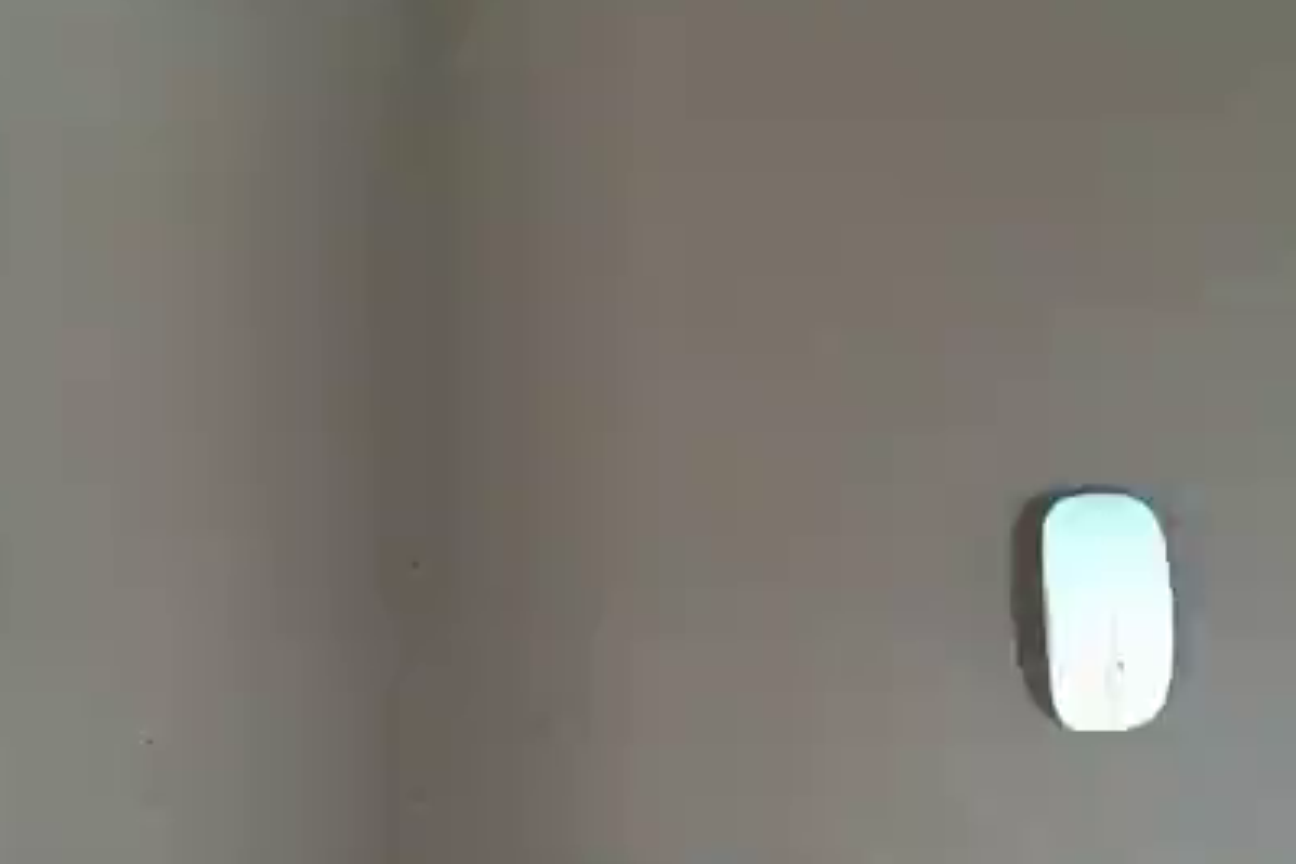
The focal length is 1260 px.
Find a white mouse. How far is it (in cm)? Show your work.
Pixel: (1105, 540)
Edge pixels: (1107, 495), (1107, 729)
Apparent size = 729 - 495 = 234 px
True size ≈ 11.1 cm
Distance from the camera = focal length * true size / apparent size = 1260 * 11.1 / 234 = 59.8 cm
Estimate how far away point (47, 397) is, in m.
0.61
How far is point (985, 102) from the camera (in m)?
0.60
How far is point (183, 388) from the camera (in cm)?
60.8
